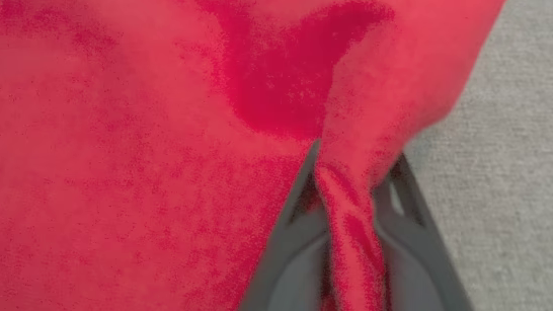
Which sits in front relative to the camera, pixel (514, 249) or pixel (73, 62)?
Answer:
Pixel (514, 249).
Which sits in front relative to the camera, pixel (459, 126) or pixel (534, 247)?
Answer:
Pixel (534, 247).
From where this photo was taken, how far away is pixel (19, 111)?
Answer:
Roughly 15.0cm.
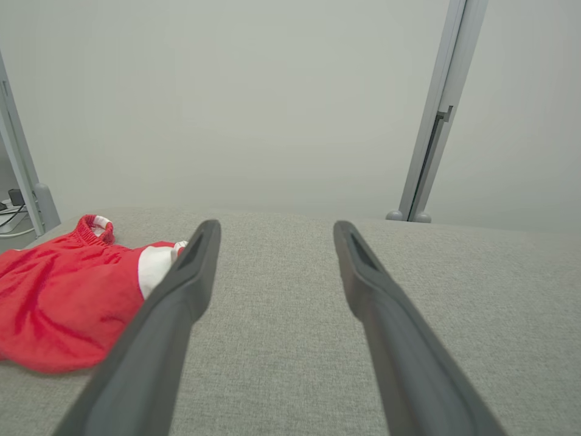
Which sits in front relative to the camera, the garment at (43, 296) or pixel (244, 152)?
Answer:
The garment at (43, 296).
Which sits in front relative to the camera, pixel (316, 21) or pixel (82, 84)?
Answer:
Pixel (316, 21).
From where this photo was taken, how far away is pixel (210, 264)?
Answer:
Roughly 8.8cm.
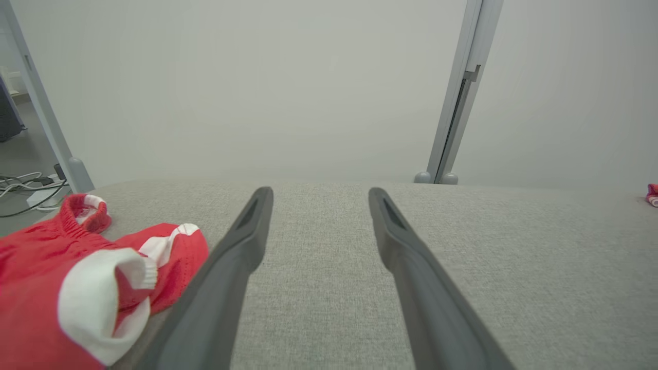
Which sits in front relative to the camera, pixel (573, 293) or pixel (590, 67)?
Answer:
Pixel (573, 293).
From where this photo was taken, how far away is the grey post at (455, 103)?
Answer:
Roughly 57.8cm.
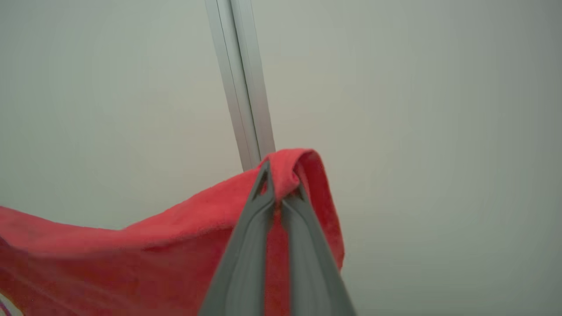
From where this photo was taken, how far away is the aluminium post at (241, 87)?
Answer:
Roughly 35.7cm.
